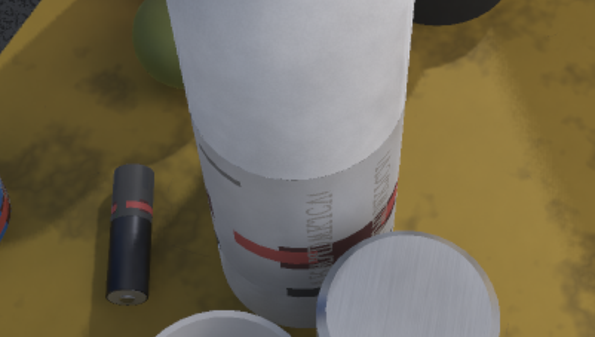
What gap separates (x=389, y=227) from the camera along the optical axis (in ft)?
1.737

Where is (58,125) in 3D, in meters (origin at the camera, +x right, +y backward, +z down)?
(-0.131, -0.631, -0.024)

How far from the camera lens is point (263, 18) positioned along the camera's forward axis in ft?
1.174

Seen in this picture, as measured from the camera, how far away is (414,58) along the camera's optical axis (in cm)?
64.6

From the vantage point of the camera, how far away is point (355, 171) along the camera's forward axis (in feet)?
1.448

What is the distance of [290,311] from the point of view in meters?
0.552

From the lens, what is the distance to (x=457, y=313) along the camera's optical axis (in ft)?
1.488

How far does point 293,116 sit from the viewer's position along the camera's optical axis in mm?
394

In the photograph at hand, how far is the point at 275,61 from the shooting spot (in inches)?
14.39

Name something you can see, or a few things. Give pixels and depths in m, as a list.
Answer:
- battery (131, 235): 0.574 m
